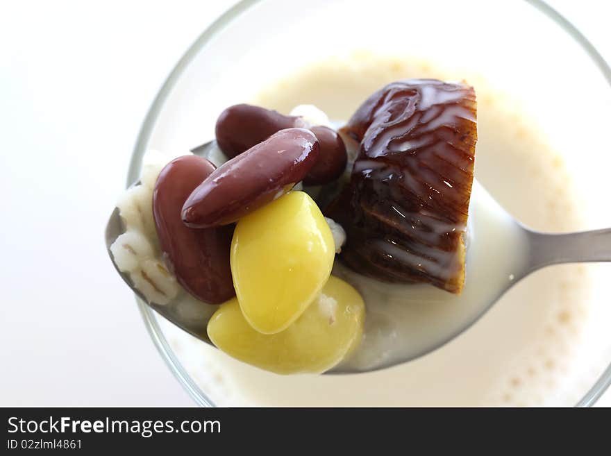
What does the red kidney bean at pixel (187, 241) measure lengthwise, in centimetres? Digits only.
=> 1.7
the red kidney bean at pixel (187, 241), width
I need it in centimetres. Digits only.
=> 0.9
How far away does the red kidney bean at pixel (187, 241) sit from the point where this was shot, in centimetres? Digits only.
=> 10.1
